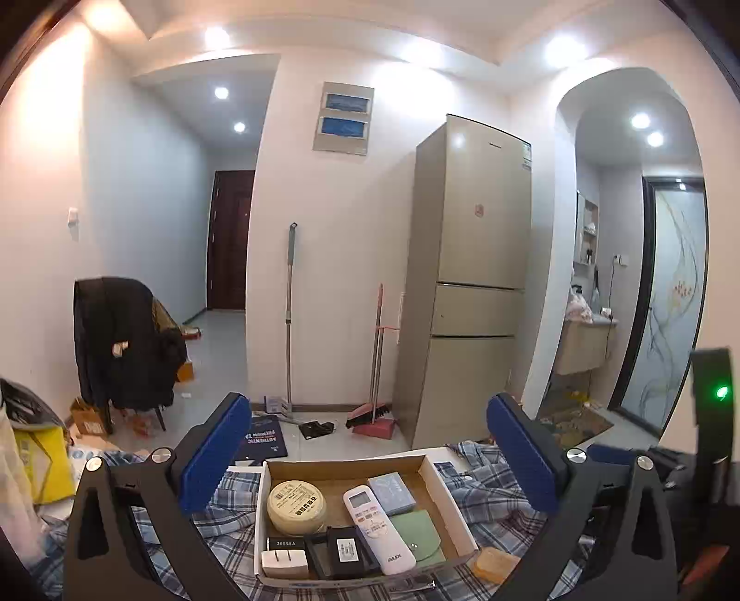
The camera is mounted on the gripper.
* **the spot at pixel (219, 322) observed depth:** 339.9 cm
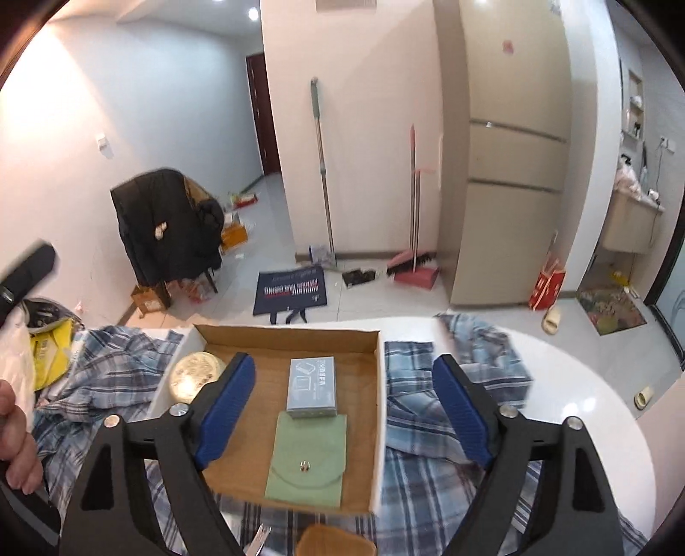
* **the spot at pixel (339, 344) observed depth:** 28.7 cm
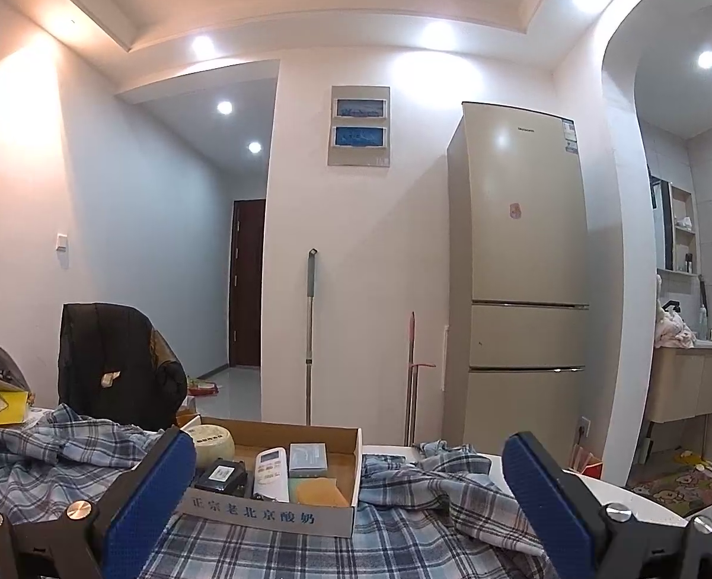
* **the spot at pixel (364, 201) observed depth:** 183.0 cm
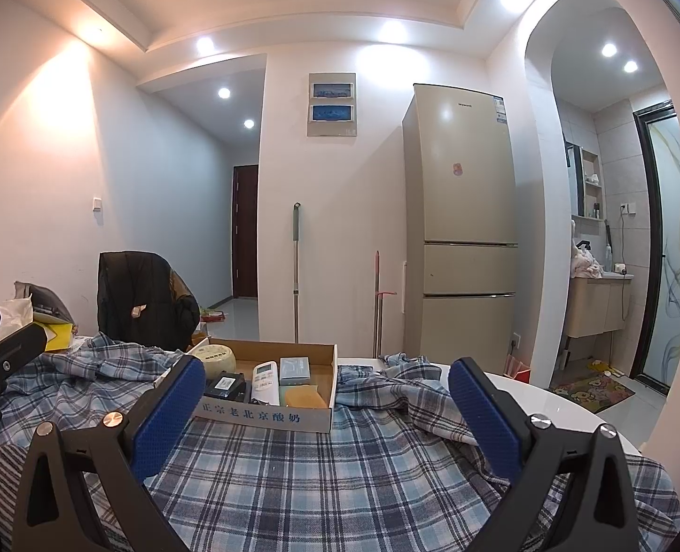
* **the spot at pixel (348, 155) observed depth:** 173.2 cm
